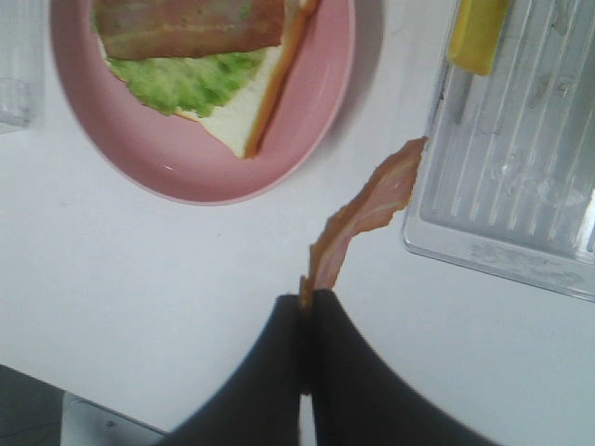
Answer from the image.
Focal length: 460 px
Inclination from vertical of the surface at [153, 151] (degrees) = 61
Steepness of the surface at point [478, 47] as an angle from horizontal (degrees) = 73
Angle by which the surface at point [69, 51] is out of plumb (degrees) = 27
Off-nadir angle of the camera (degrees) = 22
